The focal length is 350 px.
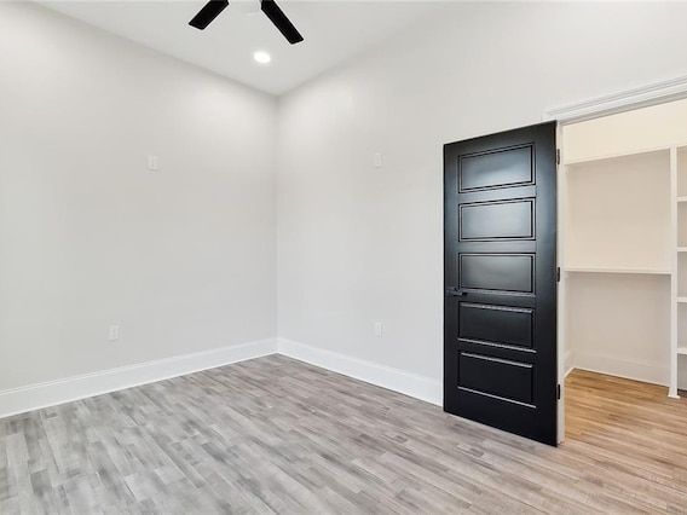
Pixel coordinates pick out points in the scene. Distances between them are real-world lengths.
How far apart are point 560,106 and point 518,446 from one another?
2.26 meters

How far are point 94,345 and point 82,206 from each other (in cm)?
127

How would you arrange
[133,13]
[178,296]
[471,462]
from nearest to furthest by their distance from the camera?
[471,462]
[133,13]
[178,296]

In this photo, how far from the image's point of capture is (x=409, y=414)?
2791 millimetres

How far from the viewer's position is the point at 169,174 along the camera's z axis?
12.2ft

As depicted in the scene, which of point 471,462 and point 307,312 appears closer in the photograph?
point 471,462

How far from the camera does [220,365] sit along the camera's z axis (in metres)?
4.04

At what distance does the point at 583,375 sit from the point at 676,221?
1724 mm

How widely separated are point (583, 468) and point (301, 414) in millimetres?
1894

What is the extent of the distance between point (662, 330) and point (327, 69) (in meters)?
4.37

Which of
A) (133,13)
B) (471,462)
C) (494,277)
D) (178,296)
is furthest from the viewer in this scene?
(178,296)

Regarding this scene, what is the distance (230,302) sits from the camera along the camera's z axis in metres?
4.21

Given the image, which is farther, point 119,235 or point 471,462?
point 119,235

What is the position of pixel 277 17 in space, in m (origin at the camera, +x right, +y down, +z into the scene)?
(-0.50, -1.83, 2.69)

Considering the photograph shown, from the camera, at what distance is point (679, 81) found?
1932mm

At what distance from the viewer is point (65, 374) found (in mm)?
3097

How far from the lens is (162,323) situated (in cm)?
367

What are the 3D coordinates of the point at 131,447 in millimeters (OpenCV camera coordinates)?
(-1389, 1248, 2324)

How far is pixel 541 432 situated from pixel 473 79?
264 cm

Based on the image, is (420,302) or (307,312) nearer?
(420,302)

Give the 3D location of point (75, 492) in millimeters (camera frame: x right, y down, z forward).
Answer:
(-1424, 1251, 1891)

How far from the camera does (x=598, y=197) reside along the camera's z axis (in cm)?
382

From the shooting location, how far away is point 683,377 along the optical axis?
3.22 m
